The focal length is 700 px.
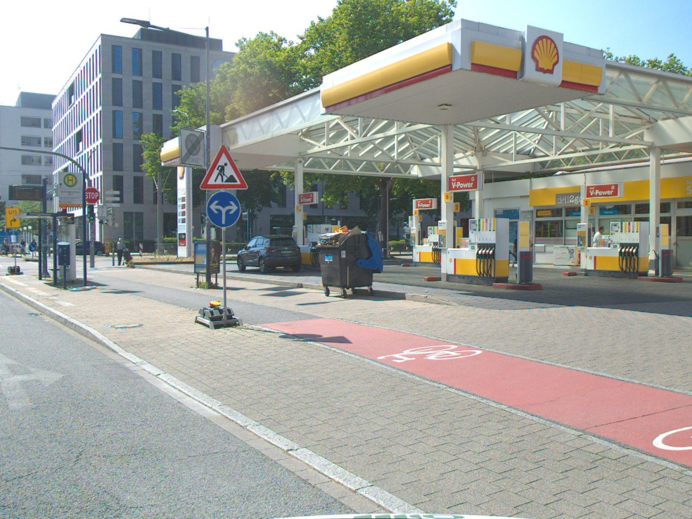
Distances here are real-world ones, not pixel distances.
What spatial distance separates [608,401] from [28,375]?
6.52m

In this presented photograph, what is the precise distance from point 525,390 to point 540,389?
17 centimetres

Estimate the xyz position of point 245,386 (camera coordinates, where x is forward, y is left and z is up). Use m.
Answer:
(7.66, 1.10, -1.32)

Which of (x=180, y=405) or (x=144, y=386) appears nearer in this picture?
(x=180, y=405)

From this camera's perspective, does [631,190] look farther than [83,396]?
Yes

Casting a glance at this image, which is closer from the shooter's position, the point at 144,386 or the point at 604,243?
the point at 144,386

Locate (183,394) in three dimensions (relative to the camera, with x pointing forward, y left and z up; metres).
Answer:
(7.53, 1.74, -1.37)

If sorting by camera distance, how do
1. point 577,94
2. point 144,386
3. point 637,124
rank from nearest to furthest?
1. point 144,386
2. point 577,94
3. point 637,124

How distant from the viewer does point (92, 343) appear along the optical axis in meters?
11.5

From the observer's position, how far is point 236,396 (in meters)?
7.27

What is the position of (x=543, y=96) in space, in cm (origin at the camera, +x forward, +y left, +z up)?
(1834, -524, 412)

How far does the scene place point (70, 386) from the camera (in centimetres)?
783

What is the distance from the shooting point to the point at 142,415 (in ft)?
21.6

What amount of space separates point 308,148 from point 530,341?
2403 centimetres

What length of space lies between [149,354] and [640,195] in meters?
25.5

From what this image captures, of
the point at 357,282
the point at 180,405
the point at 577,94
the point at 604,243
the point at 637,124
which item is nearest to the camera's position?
the point at 180,405

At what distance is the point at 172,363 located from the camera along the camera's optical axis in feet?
30.2

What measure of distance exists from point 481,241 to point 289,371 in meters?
13.9

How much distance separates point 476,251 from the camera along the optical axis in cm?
2145

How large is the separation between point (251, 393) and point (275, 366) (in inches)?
50.9

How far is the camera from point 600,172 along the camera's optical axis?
104ft

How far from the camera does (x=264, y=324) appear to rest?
12.4 metres

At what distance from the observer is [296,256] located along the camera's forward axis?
97.9 feet
